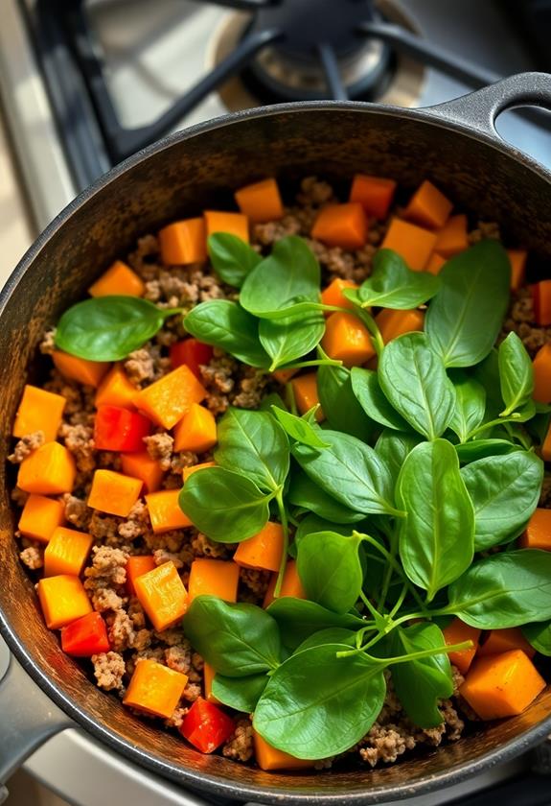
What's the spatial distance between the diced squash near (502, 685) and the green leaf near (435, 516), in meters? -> Straight line: 0.066 meters.
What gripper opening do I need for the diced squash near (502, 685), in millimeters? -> 23 millimeters or so.
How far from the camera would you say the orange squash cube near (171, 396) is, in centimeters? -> Roughly 53.1 centimeters.
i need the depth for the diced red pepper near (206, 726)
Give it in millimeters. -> The diced red pepper near (206, 726) sits about 501 millimeters away.
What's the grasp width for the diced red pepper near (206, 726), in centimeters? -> The diced red pepper near (206, 726): about 1.7 centimeters.
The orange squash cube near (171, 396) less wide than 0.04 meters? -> Yes.
